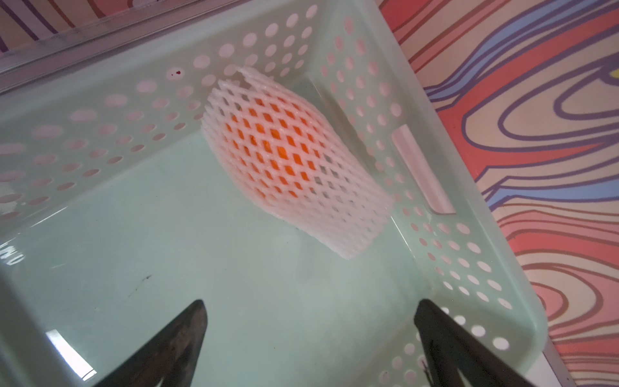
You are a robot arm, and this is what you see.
Checking: how far is the green basket at (100, 134) from pixel (364, 186)? Answer: About 6.0 inches.
Depth reading at the green basket at (100, 134)? Answer: About 4.5 inches.
Are the camera and pixel (251, 332) more than 10 inches apart? Return a boolean. Answer: False
Ranking pixel (58, 54) and pixel (562, 20) by distance from the camera, which comes out farther? Answer: Pixel (58, 54).
Checking: how far is pixel (344, 246) from my camera right now? Answer: About 5.8 inches.
